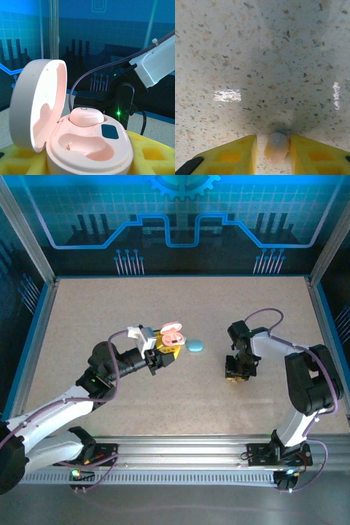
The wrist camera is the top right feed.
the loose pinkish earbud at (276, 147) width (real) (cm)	1.5
